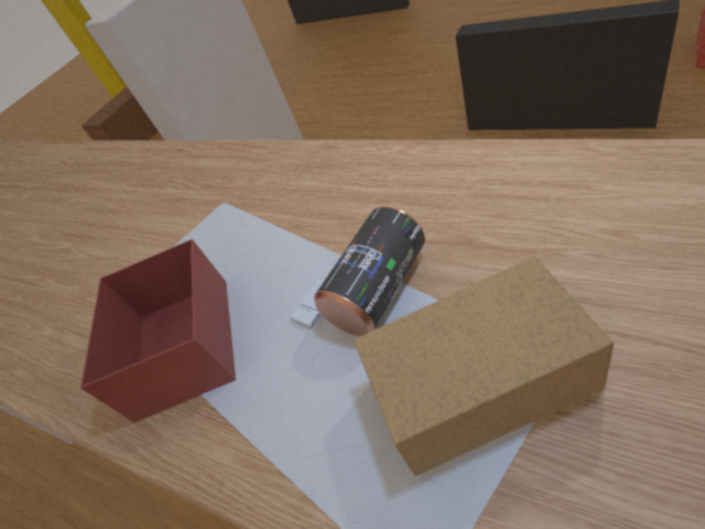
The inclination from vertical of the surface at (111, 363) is 0 degrees.
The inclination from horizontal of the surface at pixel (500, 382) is 0 degrees.
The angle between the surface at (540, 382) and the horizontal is 89 degrees.
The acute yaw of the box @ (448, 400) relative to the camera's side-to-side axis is 18 degrees.
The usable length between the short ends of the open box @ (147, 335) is 141 mm.
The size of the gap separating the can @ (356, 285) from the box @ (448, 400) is 33 mm.
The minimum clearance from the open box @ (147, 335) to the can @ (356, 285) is 105 mm.
